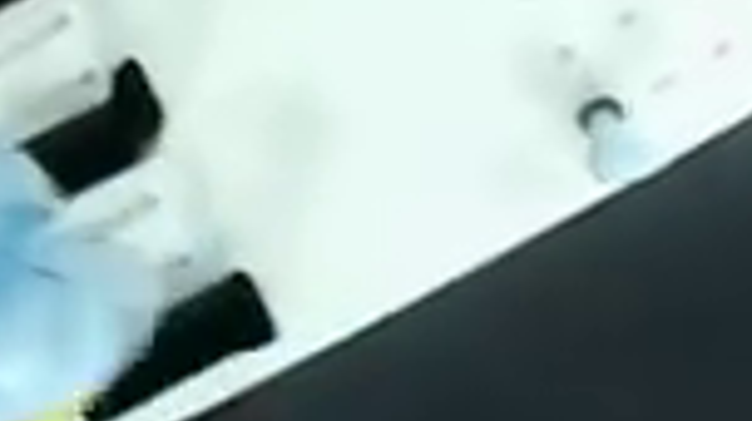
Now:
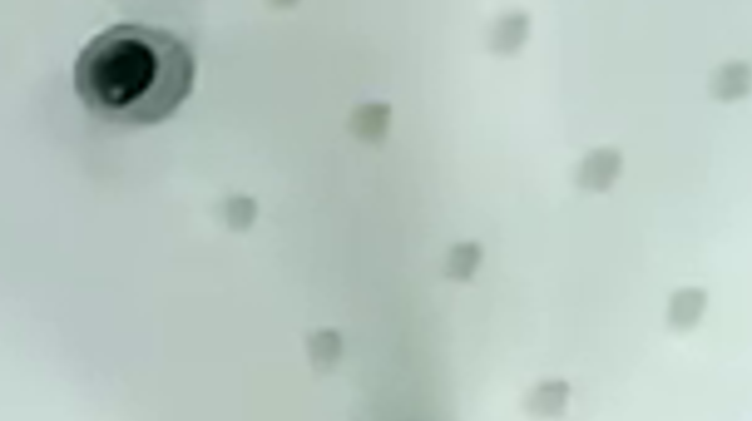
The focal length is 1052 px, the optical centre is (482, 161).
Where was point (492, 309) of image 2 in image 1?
[640, 44]
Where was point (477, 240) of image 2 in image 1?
[635, 13]
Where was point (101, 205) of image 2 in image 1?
out of view
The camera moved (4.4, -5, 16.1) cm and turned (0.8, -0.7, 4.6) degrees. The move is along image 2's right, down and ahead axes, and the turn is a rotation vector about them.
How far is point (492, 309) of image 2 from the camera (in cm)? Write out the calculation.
Match in image 1: (640, 44)
Lens distortion: small
Without the rotation = (640, 44) rotated by (-0.8, 0.7, -4.6) degrees = (644, 46)
Parallax in y = 46 - 309 = -263 px
Pixels from centre = 46 - 161 = -115 px
Depth = (focal length * move down - pixels from centre * move ahead) / parallax = (1052 * (-5) - (-115) * 16.1) / (-263) = (-5260 - (-1851.5)) / (-263) = -3408.5 / (-263) = 13.0 cm
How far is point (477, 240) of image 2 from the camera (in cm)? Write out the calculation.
Match in image 1: (635, 13)
Lens distortion: small
Without the rotation = (635, 13) rotated by (-0.8, 0.7, -4.6) degrees = (636, 15)
Parallax in y = 15 - 240 = -225 px
Pixels from centre = 15 - 161 = -146 px
Depth = (focal length * move down - pixels from centre * move ahead) / parallax = (1052 * (-5) - (-146) * 16.1) / (-225) = (-5260 - (-2350.6)) / (-225) = -2909.4 / (-225) = 12.9 cm
